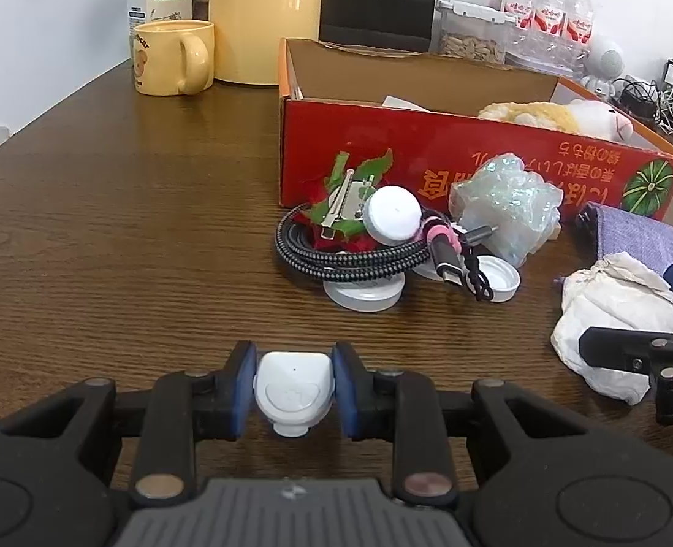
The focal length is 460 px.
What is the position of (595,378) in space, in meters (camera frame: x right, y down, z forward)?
(0.125, 0.052, 0.191)

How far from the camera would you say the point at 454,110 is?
483 mm

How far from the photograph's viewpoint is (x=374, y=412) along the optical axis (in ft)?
0.334

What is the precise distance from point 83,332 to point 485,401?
0.573 feet

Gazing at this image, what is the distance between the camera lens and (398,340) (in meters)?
0.208

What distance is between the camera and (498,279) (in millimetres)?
235

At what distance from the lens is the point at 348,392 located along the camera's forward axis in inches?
4.44

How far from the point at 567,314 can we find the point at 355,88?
339 millimetres

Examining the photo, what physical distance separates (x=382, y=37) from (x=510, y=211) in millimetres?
483

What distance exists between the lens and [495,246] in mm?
244

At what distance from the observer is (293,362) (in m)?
0.131

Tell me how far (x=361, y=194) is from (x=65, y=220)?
0.186 m

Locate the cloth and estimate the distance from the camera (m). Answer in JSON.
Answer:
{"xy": [616, 314], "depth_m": 0.212}

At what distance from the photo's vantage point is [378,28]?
59.4 cm

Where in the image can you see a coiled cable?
[348, 252]

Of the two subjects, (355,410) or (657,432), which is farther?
(657,432)

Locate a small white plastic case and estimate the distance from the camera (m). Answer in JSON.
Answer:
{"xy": [295, 392], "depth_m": 0.125}

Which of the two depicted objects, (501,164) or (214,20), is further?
(214,20)

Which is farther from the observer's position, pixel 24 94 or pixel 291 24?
pixel 24 94

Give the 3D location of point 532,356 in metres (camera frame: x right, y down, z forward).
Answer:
(0.096, 0.041, 0.207)
